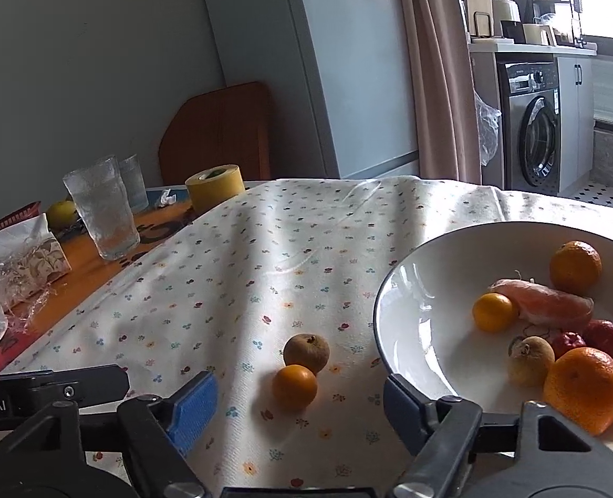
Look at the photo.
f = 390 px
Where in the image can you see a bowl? (397, 306)
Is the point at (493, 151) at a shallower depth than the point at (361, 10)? no
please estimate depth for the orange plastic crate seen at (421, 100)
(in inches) no orange plastic crate visible
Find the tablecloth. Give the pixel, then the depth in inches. (267, 264), 13.1 in
